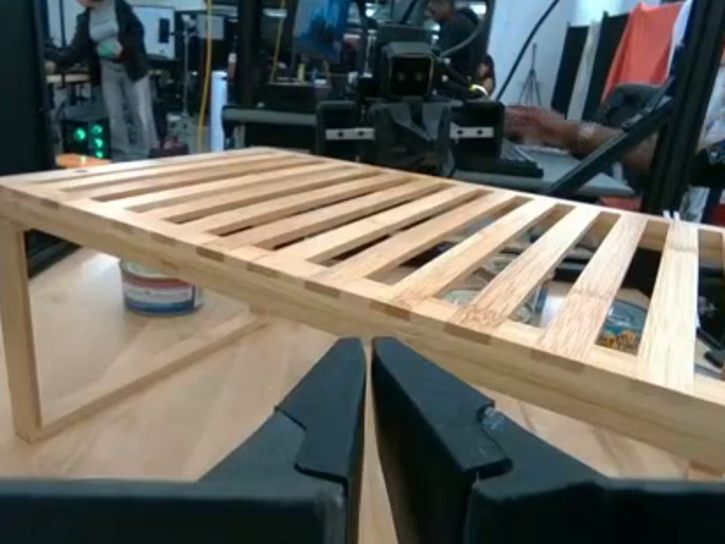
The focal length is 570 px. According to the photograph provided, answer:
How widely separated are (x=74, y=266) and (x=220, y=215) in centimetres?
45.5

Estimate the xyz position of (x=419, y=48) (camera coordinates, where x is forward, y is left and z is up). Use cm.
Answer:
(54.9, -5.3, 21.3)

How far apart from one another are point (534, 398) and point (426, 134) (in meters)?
0.377

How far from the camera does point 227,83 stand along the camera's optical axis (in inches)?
45.32

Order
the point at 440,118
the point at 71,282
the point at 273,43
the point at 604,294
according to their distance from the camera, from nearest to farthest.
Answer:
the point at 604,294 < the point at 440,118 < the point at 71,282 < the point at 273,43

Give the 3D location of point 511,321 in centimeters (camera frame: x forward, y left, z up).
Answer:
(19.2, -4.8, -1.6)

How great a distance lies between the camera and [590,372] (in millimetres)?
172

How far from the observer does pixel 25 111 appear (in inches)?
63.12

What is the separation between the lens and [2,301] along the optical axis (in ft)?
1.081

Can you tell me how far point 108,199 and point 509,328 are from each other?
209mm

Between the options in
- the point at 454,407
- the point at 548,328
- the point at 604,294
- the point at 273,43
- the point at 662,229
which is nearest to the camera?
the point at 454,407

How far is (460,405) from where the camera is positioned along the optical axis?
0.077m

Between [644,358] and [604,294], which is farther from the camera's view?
[604,294]

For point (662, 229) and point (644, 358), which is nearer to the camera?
point (644, 358)

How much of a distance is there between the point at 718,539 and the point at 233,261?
0.671ft

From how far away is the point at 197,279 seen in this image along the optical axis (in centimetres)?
23.9

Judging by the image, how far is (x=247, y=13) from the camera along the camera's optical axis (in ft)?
3.479

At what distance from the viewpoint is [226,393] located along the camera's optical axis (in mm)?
433

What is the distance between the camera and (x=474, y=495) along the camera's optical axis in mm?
59

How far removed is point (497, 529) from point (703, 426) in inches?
5.32

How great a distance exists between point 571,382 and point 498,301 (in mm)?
39

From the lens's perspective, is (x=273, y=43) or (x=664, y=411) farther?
(x=273, y=43)

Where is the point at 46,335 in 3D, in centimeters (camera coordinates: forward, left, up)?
(49.0, 28.5, -5.7)
